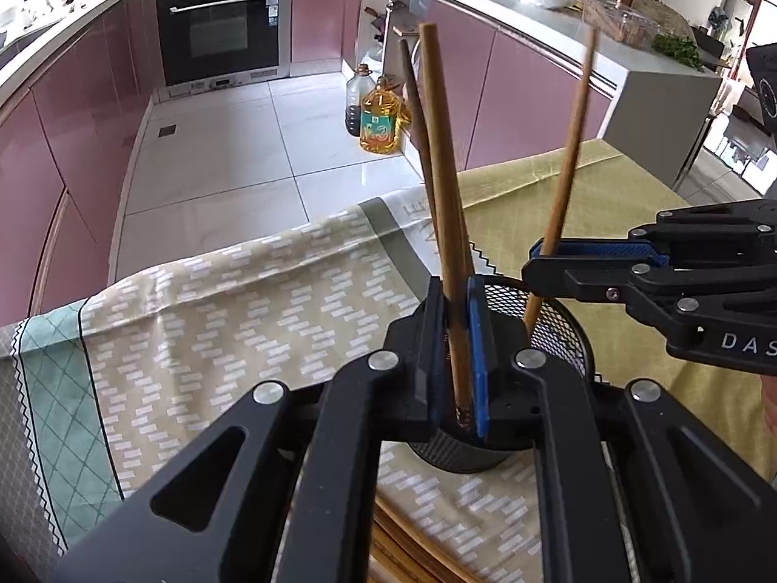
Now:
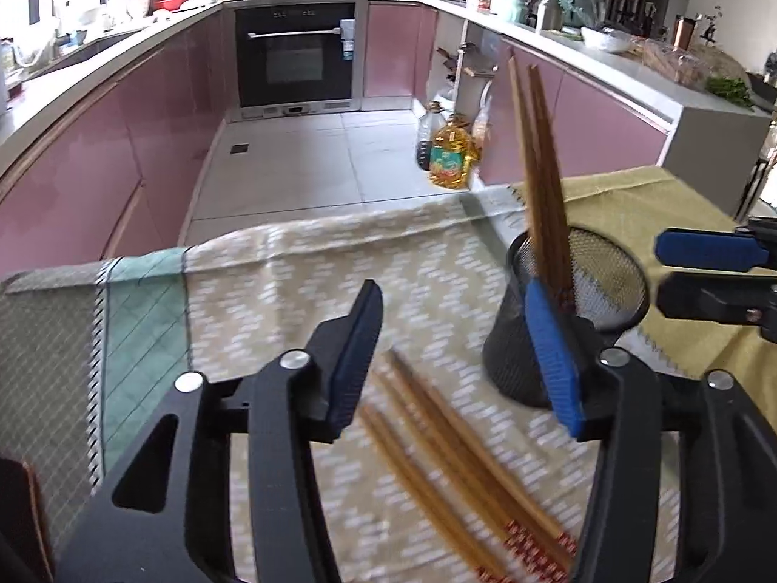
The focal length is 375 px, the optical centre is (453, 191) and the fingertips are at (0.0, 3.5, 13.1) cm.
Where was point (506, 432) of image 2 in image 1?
[433, 502]
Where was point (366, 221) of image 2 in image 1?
[258, 252]
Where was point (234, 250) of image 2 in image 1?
[124, 304]
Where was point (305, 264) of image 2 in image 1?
[196, 314]
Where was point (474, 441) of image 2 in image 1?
[397, 515]
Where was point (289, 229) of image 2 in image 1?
[175, 273]
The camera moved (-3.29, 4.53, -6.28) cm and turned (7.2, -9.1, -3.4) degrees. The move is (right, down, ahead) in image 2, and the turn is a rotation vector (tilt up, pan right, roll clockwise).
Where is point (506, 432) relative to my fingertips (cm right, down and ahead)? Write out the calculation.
Same point in image 1: (433, 502)
Lens distortion: too large to triangulate
Depth by eye ≈ 20.1 cm
Right of the camera ≈ 3.4 cm
Down from the camera ≈ 15.3 cm
Offset = (right, down, depth) - fingertips = (3.4, 15.3, 20.1) - (0.0, 3.5, 13.1) = (3.4, 11.8, 7.0) cm
Would closing now pinch that exact spot? no
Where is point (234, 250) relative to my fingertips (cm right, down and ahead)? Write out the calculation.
Same point in image 1: (124, 304)
Lens distortion: too large to triangulate
Depth by eye ≈ 27.5 cm
Right of the camera ≈ -18.5 cm
Down from the camera ≈ 5.0 cm
Offset = (right, down, depth) - fingertips = (-18.5, 5.0, 27.5) - (0.0, 3.5, 13.1) = (-18.5, 1.5, 14.4) cm
Would closing now pinch that exact spot? no
